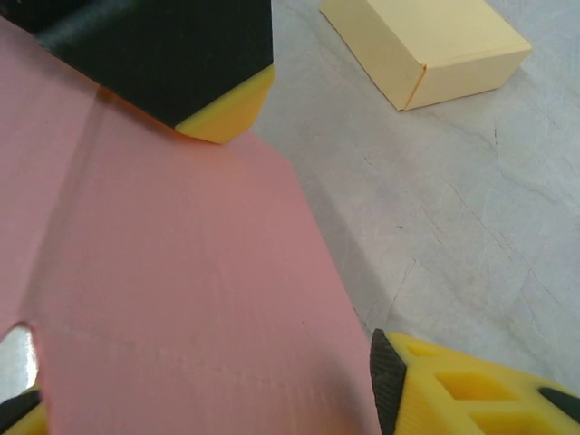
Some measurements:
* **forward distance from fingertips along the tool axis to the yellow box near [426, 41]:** 23.3 cm
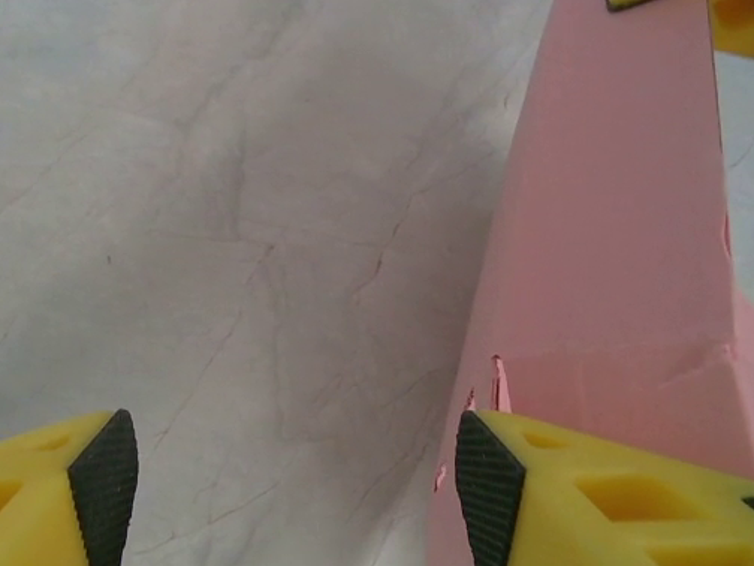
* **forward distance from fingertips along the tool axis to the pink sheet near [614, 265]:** 1.7 cm
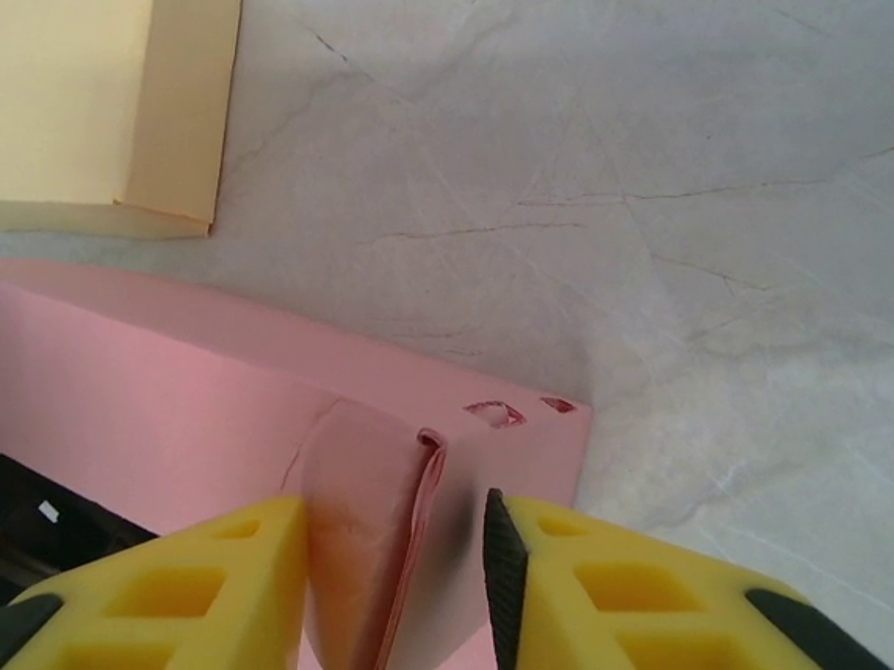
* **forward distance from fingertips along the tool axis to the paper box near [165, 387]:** 2.4 cm
